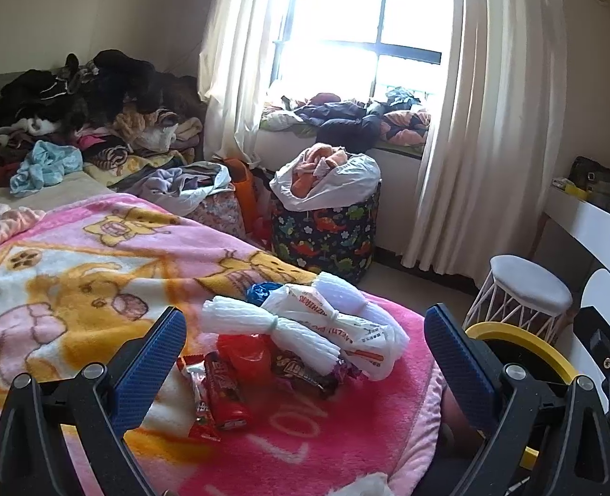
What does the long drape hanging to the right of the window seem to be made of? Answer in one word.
Fabric
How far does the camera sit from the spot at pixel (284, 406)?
10.6 inches
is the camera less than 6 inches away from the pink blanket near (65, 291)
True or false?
False
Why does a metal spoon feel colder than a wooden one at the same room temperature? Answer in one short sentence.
Metal conducts heat away from your hand faster than wood does.
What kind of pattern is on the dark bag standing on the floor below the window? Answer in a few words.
Colorful cartoon-like figures
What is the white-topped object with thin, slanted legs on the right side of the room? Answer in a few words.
A small stool
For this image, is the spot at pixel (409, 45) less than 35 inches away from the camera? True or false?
False
